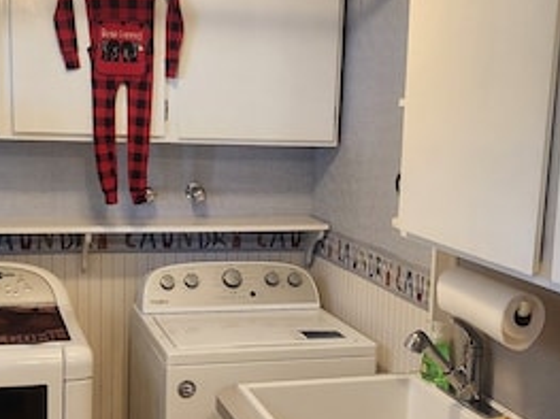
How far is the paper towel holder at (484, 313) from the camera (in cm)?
171.7
